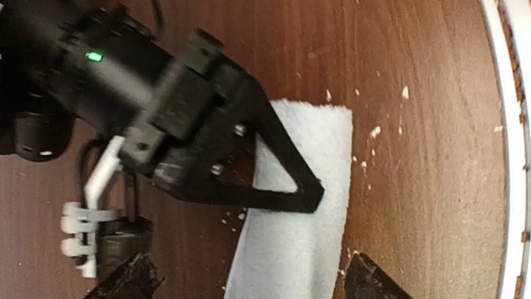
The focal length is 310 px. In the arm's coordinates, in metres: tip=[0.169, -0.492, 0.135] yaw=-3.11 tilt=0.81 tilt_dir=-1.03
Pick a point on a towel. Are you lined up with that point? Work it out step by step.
Towel: pixel (306, 250)
Where the gripper would land if it went straight down: (320, 234)
Gap right in the image: about -0.007 m
Gap up in the image: about -0.010 m
Image right, in the arm's axes = (cos(yaw), sin(yaw)) = (cos(-3.11), sin(-3.11)) = (-1.000, -0.032)
Image up, in the arm's axes = (-sin(yaw), cos(yaw)) = (0.032, -1.000)
Move = gap right * image right + gap up * image up = -0.007 * (-1.000, -0.032) + (-0.010) * (0.032, -1.000) = (0.007, 0.010) m
Target = tip + move = (0.169, -0.492) + (0.007, 0.010) = (0.176, -0.482) m
Length of the move = sqrt(0.007^2 + 0.010^2) = 0.012 m
Lined up (within 0.02 m)? 0.012 < 0.02, so yes
